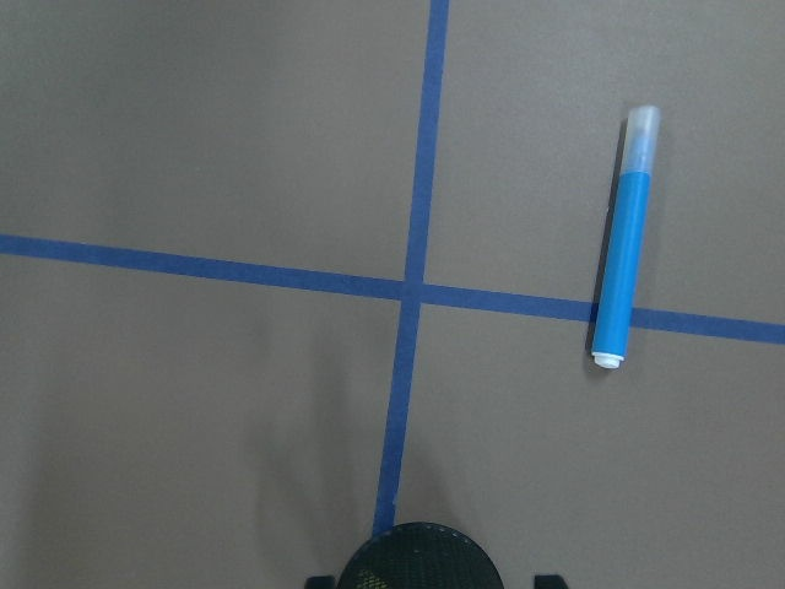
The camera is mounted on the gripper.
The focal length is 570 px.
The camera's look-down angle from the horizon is 83°.
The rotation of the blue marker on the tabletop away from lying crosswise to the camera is 79°.
